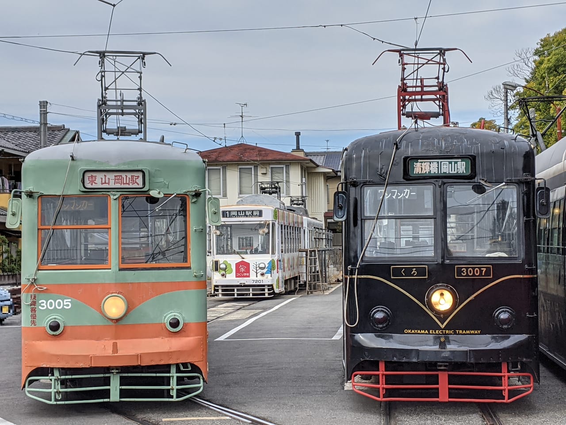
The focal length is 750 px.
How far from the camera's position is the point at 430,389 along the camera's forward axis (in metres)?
9.23

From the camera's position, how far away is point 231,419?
25.4 feet

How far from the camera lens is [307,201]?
4944 centimetres

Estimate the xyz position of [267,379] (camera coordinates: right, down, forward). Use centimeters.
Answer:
(-20, 224, 1008)

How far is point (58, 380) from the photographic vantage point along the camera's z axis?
7.92m

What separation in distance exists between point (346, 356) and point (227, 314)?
1221 centimetres

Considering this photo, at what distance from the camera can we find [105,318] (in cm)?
801

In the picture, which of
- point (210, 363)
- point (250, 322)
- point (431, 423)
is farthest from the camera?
point (250, 322)

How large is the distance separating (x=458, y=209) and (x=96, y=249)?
12.8ft

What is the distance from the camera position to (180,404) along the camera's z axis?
858 centimetres

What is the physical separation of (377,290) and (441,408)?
1519 millimetres

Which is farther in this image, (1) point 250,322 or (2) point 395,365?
(1) point 250,322

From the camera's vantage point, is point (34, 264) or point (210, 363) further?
point (210, 363)

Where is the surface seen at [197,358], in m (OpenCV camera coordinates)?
(-0.92, 1.57, 8.09)

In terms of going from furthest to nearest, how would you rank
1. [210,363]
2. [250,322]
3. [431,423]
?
[250,322], [210,363], [431,423]

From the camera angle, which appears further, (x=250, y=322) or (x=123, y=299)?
(x=250, y=322)

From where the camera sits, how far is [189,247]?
829cm

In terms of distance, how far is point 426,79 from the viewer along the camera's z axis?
16.7m

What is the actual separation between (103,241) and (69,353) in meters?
1.22

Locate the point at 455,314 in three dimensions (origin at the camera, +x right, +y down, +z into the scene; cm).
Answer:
(178, 105, 773)

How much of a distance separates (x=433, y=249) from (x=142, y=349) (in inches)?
128

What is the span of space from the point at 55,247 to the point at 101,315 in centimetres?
89

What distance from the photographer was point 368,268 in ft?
25.9
